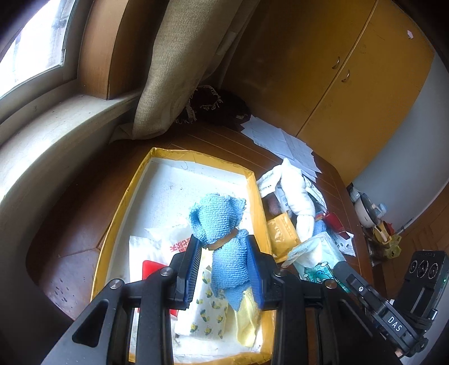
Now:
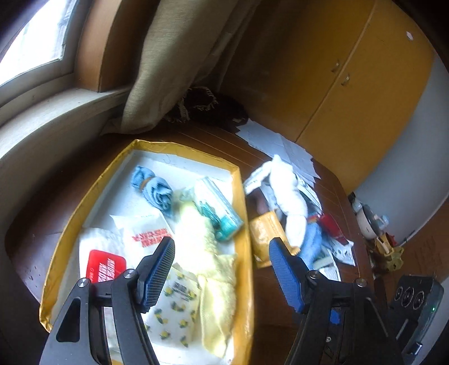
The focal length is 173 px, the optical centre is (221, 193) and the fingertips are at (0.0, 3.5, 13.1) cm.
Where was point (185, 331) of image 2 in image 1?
[220, 325]
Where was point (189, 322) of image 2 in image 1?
[223, 317]
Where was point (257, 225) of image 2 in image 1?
[272, 226]
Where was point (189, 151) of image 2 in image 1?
[206, 158]
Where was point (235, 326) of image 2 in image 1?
[262, 317]
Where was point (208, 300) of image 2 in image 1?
[238, 296]
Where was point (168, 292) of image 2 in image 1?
[208, 294]
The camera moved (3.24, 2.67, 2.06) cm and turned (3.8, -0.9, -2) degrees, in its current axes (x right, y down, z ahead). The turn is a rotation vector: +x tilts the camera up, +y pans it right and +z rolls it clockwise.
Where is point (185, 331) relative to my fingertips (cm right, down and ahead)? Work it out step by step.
Same point in image 1: (220, 325)
Lens distortion: too large to triangulate
Depth ~ 11.6 cm
Right of the camera ~ -3.3 cm
Down from the camera ~ 12.3 cm
From the fingertips = (right, down, depth) - fingertips = (-3.3, 12.3, 11.6) - (0.0, 3.5, 13.1) = (-3.3, 8.8, -1.5) cm
Between the fingers? no
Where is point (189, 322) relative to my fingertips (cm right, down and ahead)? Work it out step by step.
Same point in image 1: (223, 317)
Lens distortion: too large to triangulate
Depth ~ 12.3 cm
Right of the camera ~ -2.9 cm
Down from the camera ~ 11.7 cm
From the fingertips = (right, down, depth) - fingertips = (-2.9, 11.7, 12.3) - (0.0, 3.5, 13.1) = (-2.9, 8.2, -0.8) cm
Between the fingers? no
